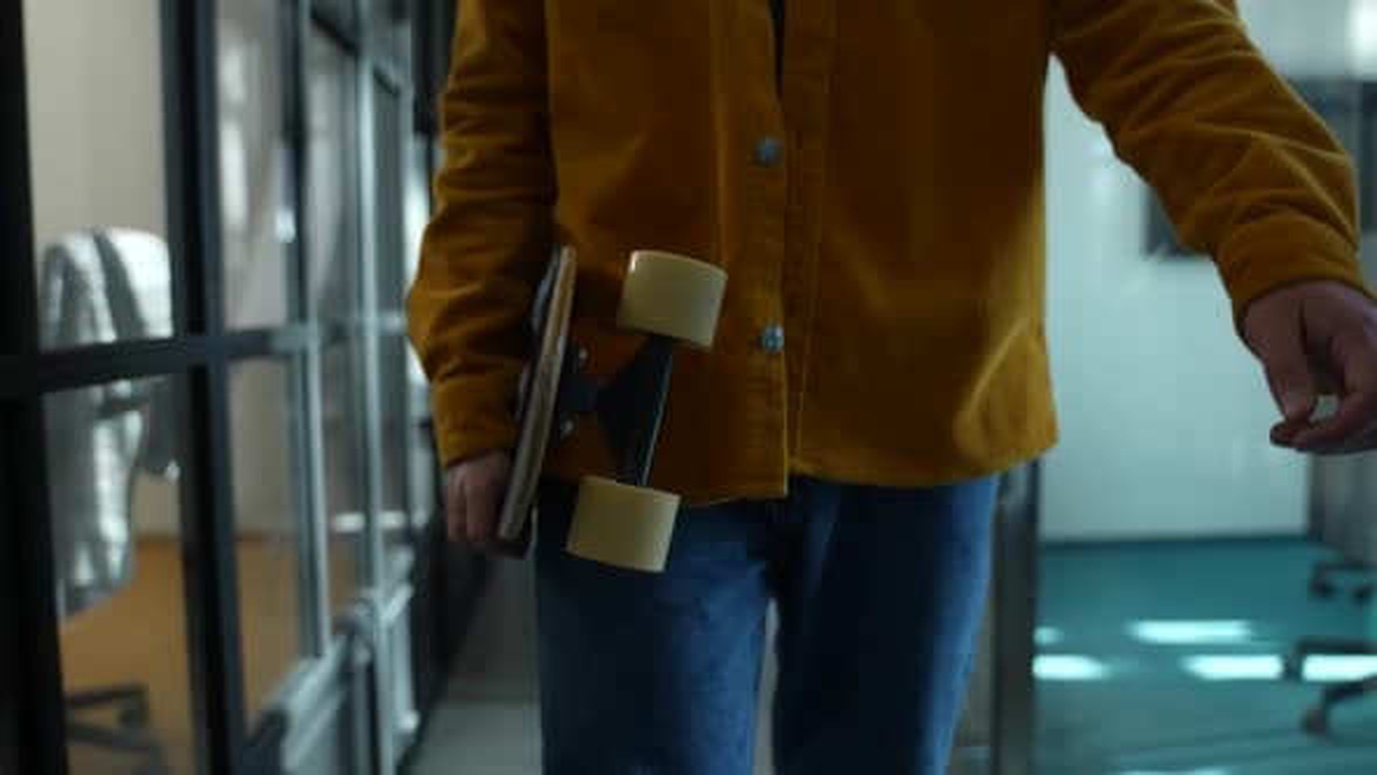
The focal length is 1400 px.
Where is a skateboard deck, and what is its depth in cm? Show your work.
Location: (540, 393)
Endpoints: (512, 540), (565, 248)
Apparent span = √((565 − 512)² + (540 − 248)²) = 297 px
Physical span ≈ 19.4 cm
Distance = focal length × physical span ÷ apparent span = 1400 × 19.4 ÷ 297 = 91.4 cm
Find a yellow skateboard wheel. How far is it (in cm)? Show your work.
Location: (621, 524)
Endpoints: (575, 514), (673, 533)
Apparent span = √((673 − 575)² + (533 − 514)²) = 100 px
Physical span ≈ 6.3 cm
Distance = focal length × physical span ÷ apparent span = 1400 × 6.3 ÷ 100 = 88.2 cm
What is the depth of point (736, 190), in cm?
96.1
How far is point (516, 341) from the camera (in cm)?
103.6
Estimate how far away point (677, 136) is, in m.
0.966
